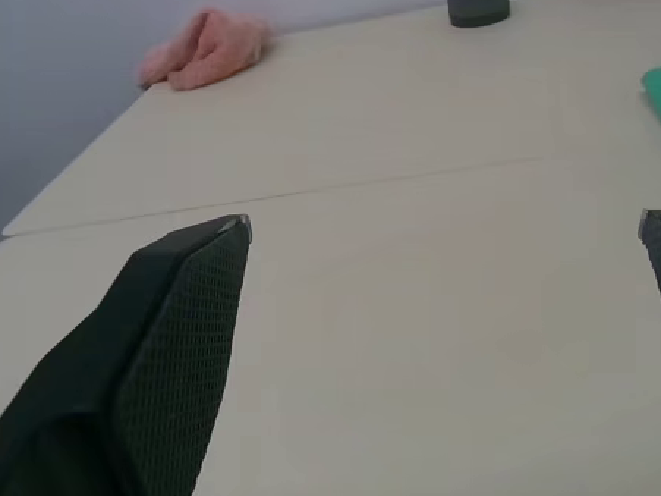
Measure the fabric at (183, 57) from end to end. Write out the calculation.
Real size ≈ 15.2 cm
Edge pixels: (138, 78), (265, 21)
Size in the image = √((265 - 138)² + (78 - 21)²) = 139 px
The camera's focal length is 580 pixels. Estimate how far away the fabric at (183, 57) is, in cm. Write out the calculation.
Distance from the camera = focal length · real size / size in the image = 580 · 15.2 / 139 = 63.4 cm
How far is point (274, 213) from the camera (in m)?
0.35
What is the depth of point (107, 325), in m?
0.07
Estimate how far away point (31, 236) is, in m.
0.39
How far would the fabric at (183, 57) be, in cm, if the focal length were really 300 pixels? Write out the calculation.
Distance from the camera = focal length · real size / size in the image = 300 · 15.2 / 139 = 32.8 cm
